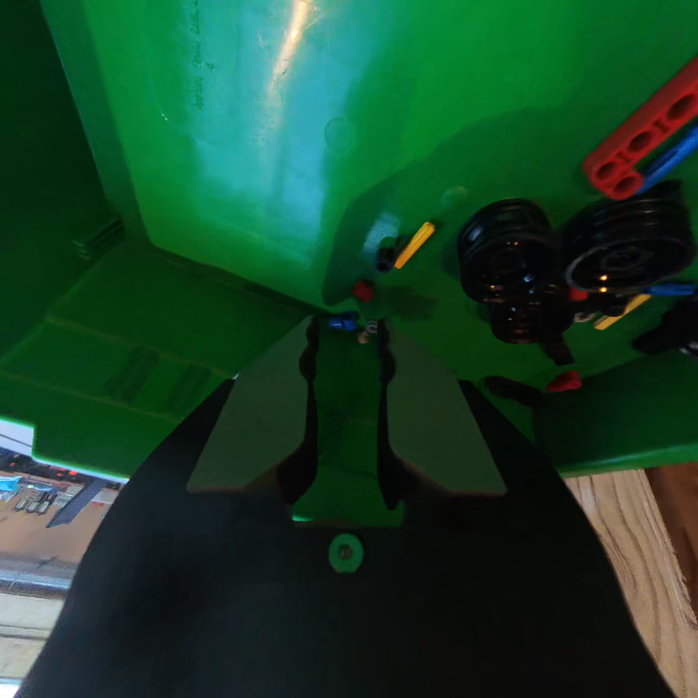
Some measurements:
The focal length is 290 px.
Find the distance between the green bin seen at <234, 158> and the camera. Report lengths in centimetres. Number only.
10.6
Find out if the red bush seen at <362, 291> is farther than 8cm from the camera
yes
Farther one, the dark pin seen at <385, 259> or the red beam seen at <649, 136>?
dark pin
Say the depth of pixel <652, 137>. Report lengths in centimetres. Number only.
7.5
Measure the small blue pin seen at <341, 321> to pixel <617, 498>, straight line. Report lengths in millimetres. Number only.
673
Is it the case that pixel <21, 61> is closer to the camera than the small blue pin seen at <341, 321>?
yes
